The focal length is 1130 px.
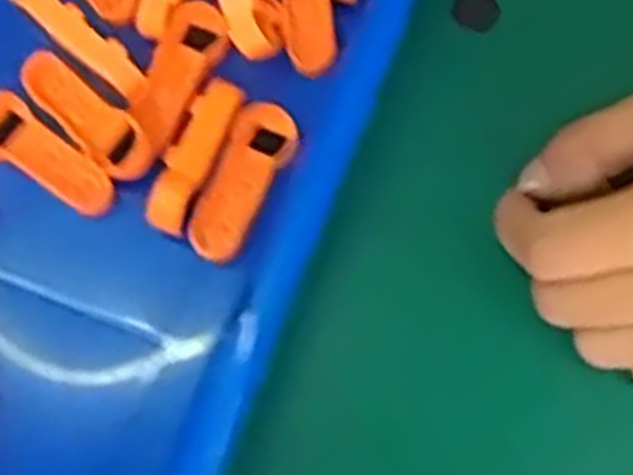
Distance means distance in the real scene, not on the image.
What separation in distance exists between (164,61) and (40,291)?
0.08m

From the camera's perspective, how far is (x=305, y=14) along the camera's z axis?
35.5 cm

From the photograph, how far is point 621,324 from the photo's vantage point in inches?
12.52

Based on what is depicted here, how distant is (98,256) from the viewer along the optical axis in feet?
1.13

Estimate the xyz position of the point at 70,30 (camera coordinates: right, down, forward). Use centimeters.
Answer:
(-7.7, -6.5, 35.0)

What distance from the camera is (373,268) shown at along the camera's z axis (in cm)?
36.3

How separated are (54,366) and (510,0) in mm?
200

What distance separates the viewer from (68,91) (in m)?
0.35

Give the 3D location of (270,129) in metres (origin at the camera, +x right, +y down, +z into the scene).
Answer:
(-0.015, -0.034, 0.354)

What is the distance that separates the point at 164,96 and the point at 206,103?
0.058 feet

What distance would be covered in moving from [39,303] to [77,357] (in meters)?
0.02

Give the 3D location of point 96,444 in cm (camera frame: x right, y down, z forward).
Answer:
(-6.3, 5.9, 32.7)

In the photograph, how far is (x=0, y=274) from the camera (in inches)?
13.45

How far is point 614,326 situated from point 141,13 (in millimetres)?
174

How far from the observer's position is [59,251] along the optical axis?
1.133 feet

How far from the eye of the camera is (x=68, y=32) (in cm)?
35.1

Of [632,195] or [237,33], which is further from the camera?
[237,33]

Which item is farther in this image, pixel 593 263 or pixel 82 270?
pixel 82 270

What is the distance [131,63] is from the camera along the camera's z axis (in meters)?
0.35

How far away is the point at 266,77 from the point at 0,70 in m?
0.09
